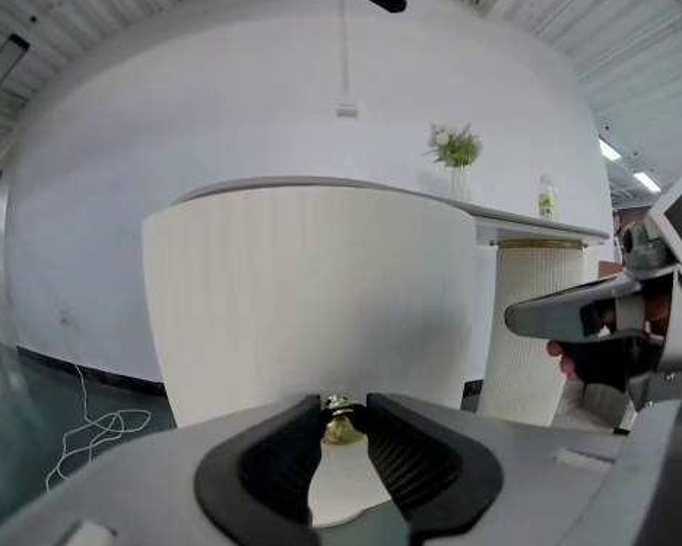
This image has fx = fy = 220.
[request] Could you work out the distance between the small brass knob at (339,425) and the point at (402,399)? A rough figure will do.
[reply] 3 centimeters
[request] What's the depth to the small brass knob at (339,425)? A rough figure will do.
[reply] 9 centimeters
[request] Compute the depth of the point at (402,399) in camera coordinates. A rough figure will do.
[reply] 9 centimeters
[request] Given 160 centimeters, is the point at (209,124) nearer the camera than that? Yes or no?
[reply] yes
